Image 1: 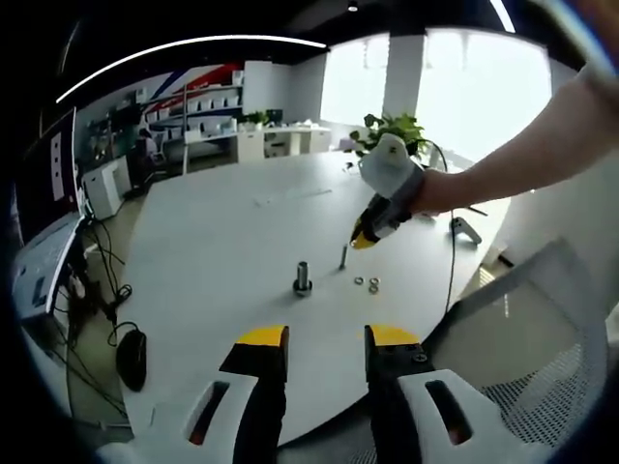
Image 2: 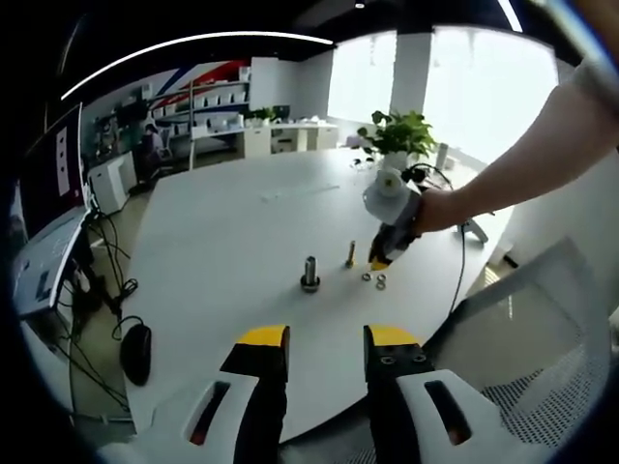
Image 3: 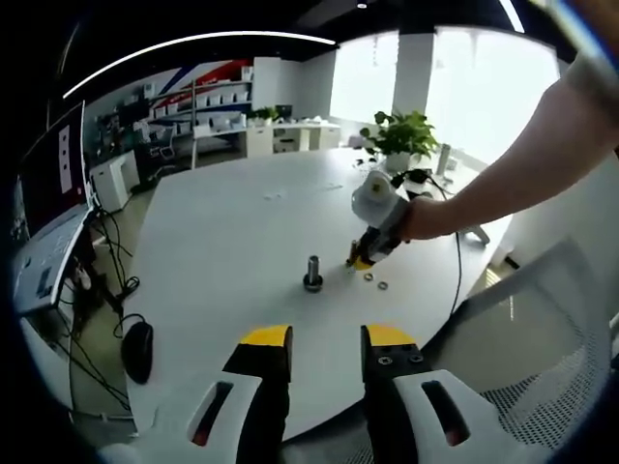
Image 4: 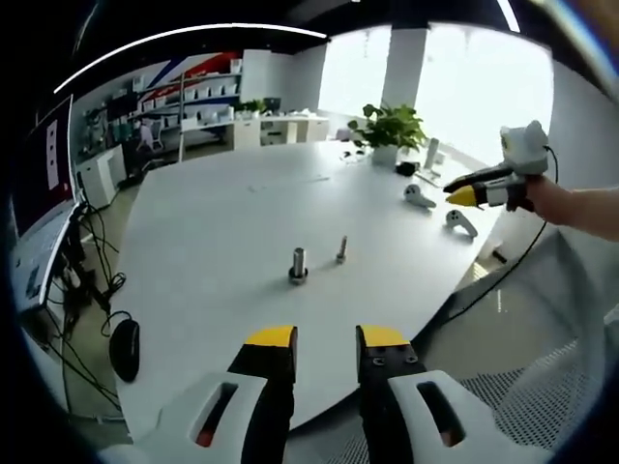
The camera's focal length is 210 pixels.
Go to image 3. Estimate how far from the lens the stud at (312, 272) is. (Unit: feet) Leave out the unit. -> 1.1
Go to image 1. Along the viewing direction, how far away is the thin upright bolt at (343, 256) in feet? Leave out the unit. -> 1.3
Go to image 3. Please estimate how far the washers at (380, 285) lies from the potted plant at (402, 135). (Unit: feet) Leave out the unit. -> 2.6
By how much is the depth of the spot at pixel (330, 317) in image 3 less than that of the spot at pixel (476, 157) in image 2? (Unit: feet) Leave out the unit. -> 5.0
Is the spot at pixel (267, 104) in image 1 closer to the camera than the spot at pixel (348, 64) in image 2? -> no
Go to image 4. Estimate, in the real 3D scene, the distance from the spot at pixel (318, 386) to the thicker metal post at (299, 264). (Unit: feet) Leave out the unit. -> 0.6
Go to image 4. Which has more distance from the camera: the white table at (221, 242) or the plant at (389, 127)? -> plant
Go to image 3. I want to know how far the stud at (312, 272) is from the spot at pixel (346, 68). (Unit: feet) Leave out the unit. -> 14.7
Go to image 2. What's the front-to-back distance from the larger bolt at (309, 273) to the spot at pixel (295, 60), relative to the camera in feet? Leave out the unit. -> 12.1
